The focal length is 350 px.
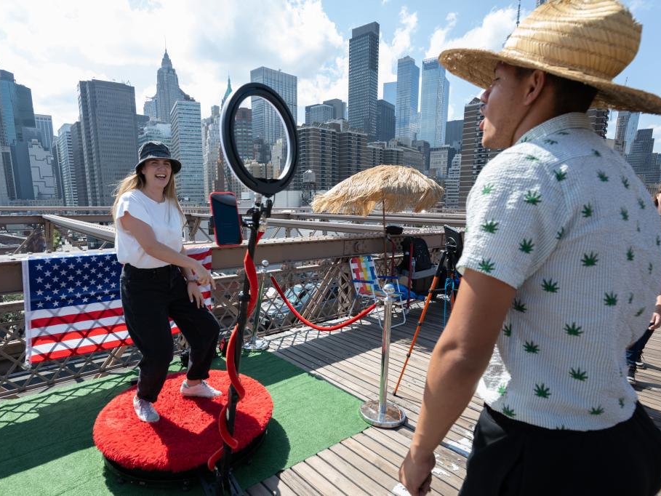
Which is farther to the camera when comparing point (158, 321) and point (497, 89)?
point (158, 321)

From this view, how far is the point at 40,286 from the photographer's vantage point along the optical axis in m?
3.21

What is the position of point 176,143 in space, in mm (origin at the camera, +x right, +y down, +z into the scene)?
(-2063, -1390, 4620)

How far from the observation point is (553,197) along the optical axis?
78 cm

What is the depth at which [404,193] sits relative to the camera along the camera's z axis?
6059 millimetres

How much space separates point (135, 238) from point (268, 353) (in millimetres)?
2643

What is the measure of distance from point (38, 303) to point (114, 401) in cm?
128

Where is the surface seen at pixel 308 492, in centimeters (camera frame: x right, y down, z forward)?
(-15, 159, 230)

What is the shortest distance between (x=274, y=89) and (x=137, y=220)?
1297 mm

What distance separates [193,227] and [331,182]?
53.8 meters

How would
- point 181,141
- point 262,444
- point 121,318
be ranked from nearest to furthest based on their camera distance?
point 262,444 < point 121,318 < point 181,141

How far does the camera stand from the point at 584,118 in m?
0.91

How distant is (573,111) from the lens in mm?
925

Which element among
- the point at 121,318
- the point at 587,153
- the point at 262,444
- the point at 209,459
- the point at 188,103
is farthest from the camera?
the point at 188,103

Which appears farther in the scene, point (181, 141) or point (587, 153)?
point (181, 141)

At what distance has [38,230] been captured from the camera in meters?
11.0

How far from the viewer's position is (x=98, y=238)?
16.0ft

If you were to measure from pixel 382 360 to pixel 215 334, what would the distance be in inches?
57.2

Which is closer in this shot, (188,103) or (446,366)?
(446,366)

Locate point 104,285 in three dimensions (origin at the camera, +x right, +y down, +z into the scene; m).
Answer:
(-2.35, 0.39, 3.57)

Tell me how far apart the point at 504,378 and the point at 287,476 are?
6.75 feet

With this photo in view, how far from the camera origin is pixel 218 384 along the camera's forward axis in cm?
322

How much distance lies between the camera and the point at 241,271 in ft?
17.4
